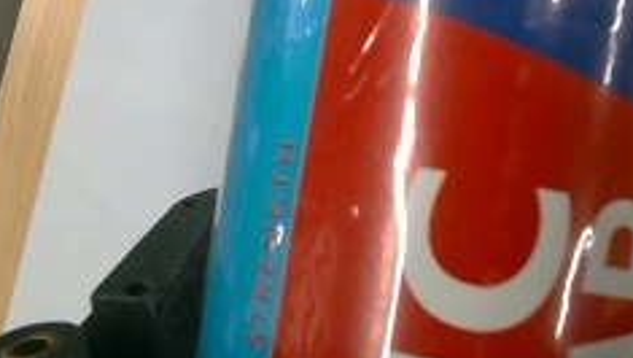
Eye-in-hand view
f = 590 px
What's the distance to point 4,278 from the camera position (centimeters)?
35.6 cm
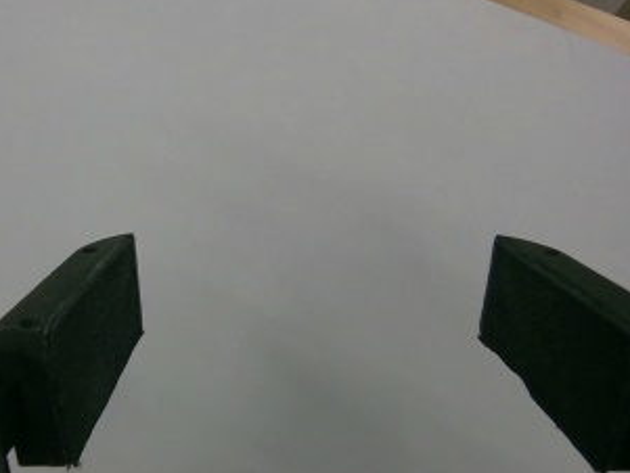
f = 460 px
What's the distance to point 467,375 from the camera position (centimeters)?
15.7 cm
